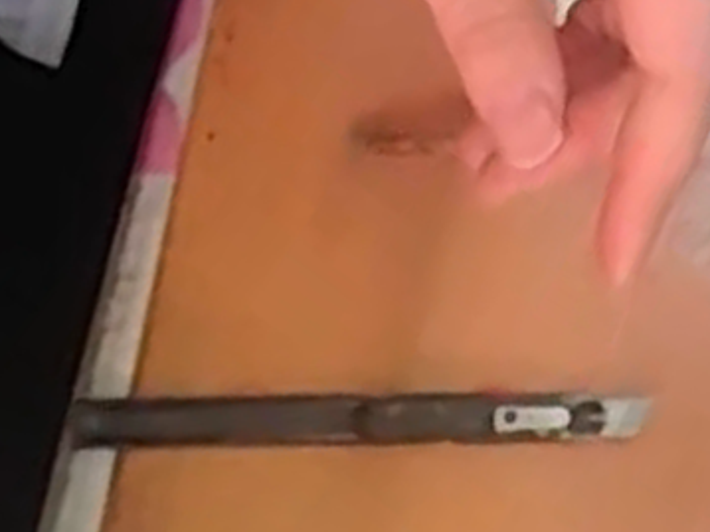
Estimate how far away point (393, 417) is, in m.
0.370
